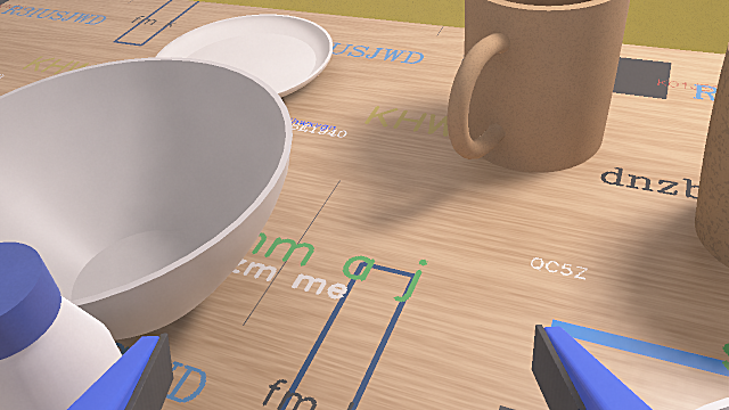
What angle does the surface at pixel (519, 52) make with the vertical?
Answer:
0°.
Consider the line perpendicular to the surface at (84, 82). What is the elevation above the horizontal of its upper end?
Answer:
15°.
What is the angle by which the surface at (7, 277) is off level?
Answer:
0°.
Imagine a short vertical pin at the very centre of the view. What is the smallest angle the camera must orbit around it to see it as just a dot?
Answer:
49°.
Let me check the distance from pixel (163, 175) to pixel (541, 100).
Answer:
0.200 m.
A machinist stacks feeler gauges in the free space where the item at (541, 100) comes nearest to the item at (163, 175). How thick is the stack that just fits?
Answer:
0.077 m.
